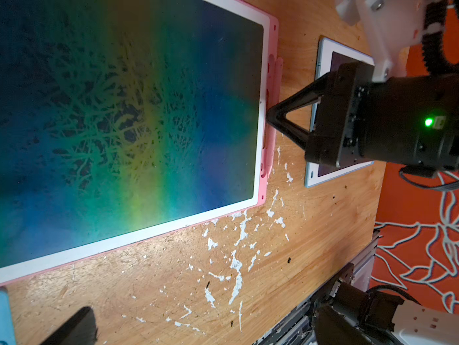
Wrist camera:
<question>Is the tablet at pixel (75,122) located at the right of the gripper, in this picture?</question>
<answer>no</answer>
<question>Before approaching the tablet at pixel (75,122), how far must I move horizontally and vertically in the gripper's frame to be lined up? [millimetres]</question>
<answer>left 82 millimetres / up 62 millimetres</answer>
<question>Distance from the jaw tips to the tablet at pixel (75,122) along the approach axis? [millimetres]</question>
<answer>82 millimetres</answer>
